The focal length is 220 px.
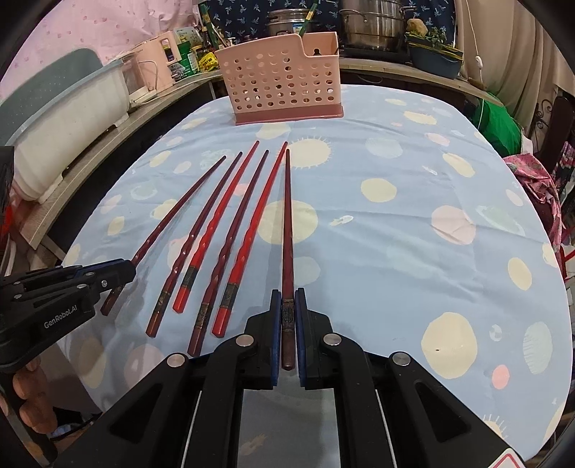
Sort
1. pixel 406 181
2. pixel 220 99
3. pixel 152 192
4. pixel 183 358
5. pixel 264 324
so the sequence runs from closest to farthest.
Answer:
1. pixel 183 358
2. pixel 264 324
3. pixel 406 181
4. pixel 152 192
5. pixel 220 99

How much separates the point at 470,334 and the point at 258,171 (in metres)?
0.25

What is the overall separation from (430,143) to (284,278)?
0.880 ft

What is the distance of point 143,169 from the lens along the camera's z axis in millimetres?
316

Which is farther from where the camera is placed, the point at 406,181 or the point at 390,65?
the point at 390,65

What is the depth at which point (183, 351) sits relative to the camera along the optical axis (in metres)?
0.13

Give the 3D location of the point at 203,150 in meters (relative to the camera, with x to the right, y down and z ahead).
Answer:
(-0.132, -0.141, 0.306)

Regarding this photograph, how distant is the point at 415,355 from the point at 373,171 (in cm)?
17.8

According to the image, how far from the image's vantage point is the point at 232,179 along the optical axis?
243mm

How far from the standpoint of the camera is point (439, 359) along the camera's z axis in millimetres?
103

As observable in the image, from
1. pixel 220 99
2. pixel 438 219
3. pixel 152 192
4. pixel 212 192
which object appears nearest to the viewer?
pixel 438 219

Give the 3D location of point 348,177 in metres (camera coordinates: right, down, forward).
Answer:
(0.060, -0.065, 0.214)

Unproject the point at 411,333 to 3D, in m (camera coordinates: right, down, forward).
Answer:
(0.078, 0.059, 0.119)

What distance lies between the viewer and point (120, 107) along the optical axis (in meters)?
0.37

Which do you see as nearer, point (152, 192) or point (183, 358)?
point (183, 358)

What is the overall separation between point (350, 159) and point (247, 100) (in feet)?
0.69

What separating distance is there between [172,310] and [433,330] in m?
0.19

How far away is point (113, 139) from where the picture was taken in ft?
1.03

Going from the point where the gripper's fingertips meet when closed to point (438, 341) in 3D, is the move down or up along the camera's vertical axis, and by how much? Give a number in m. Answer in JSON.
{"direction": "down", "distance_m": 0.028}

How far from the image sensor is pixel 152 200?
251 millimetres

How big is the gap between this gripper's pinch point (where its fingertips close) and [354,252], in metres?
0.07

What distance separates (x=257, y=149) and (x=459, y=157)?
0.905 feet

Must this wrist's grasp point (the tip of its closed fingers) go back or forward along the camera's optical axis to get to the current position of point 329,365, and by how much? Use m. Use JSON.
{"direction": "back", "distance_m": 0.064}

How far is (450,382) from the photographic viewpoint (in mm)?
92

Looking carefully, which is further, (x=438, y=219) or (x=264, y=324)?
(x=438, y=219)

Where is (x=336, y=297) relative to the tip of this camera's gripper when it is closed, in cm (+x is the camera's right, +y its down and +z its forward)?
(3.1, 0.1, 1.5)

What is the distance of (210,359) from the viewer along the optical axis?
61 millimetres
